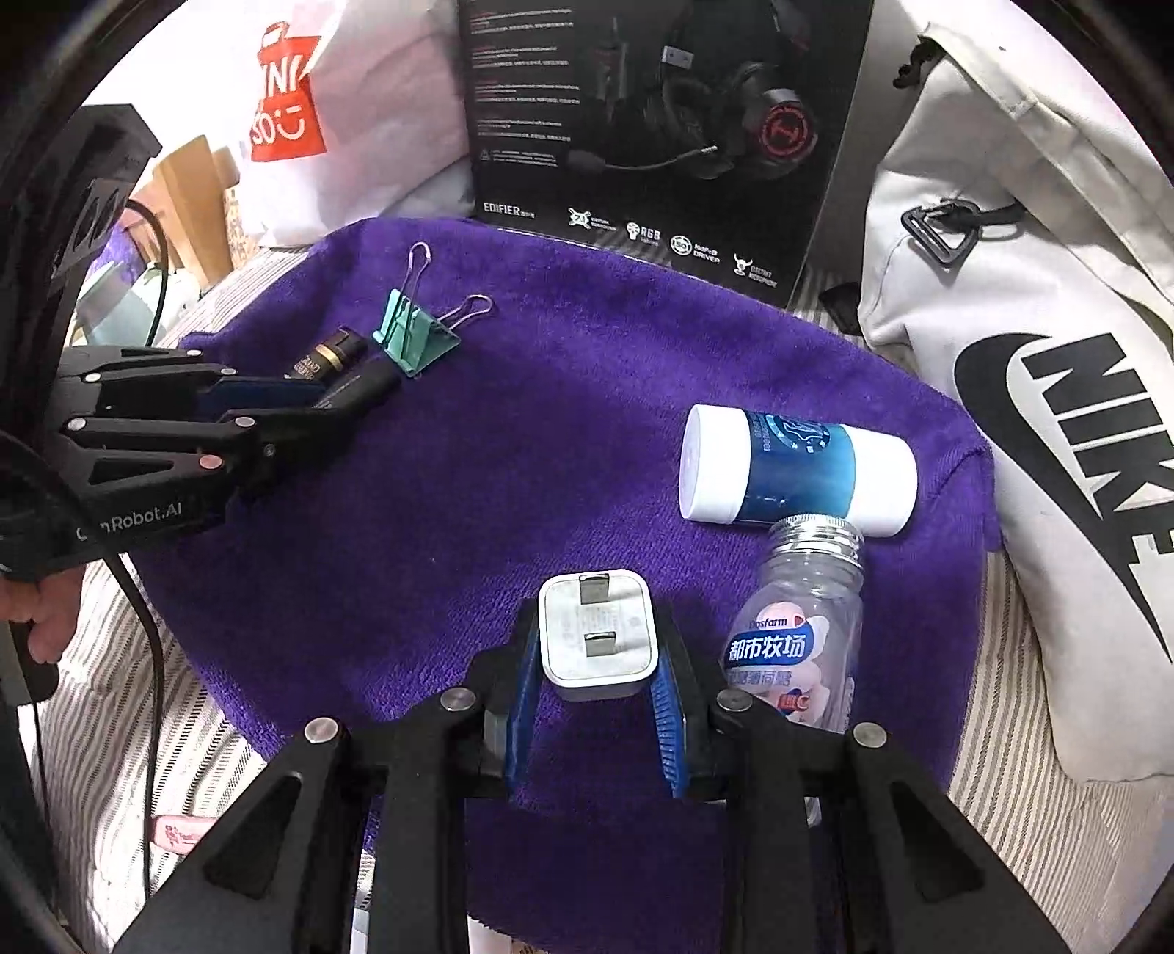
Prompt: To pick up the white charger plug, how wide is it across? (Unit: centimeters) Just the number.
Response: 2.7

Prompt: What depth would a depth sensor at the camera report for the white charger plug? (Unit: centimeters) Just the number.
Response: 10.1

